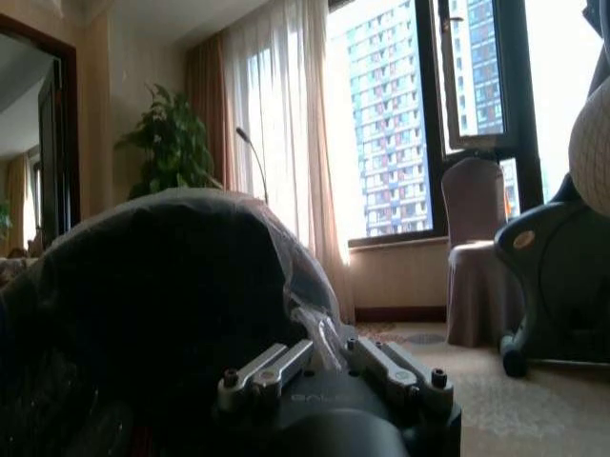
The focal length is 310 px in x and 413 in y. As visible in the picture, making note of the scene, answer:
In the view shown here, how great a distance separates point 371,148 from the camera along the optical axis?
2759 millimetres

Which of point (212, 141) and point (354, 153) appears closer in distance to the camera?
point (354, 153)

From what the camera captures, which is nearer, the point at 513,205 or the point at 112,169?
the point at 513,205

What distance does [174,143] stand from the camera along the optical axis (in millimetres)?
2518

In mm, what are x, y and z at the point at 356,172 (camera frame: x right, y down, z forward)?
(451, -430, 2818)

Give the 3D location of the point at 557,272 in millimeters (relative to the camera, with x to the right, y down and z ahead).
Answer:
(1059, 118, 1296)

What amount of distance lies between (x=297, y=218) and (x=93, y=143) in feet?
6.200

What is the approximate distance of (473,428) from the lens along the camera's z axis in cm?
95.1

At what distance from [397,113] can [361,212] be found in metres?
0.711

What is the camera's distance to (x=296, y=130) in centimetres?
290.3

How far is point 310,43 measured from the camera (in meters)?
2.828

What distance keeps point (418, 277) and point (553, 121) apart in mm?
1210

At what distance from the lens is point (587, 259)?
124.3 cm

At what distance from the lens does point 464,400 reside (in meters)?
1.117

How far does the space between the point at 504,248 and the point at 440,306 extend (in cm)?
98.7

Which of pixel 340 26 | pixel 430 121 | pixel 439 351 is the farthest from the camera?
pixel 340 26

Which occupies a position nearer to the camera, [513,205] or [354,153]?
[513,205]

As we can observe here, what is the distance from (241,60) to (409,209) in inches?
82.30

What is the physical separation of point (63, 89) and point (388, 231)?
3072mm

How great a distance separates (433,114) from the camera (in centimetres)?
251.1

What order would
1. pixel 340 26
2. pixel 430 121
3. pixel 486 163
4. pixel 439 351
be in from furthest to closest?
1. pixel 340 26
2. pixel 430 121
3. pixel 486 163
4. pixel 439 351

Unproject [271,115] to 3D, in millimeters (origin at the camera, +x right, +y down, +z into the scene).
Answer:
(-362, -898, 3076)

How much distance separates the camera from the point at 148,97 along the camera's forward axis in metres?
2.997
